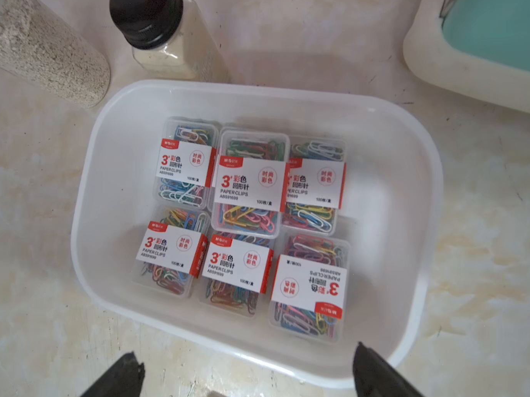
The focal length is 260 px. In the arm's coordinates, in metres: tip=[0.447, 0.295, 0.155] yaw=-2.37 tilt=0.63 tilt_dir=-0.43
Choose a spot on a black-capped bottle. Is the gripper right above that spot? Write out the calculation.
Black-capped bottle: at (161, 32)
Spot straight below the gripper: (283, 312)
Gap right in the image ≈ -0.066 m
Gap up in the image ≈ 0.166 m
Image right, in the arm's axes = (cos(yaw), sin(yaw)) = (cos(-2.37), sin(-2.37)) = (-0.717, -0.697)
Image up, in the arm's axes = (-sin(yaw), cos(yaw)) = (0.697, -0.717)
Move = gap right * image right + gap up * image up = -0.066 * (-0.717, -0.697) + 0.166 * (0.697, -0.717) = (0.163, -0.073) m
New position = tip + move = (0.447, 0.295) + (0.163, -0.073) = (0.610, 0.222) m
Distance to move = sqrt(0.163^2 + (-0.073)^2) = 0.179 m
Lined up (within 0.02 m)? 0.179 >= 0.02, so no
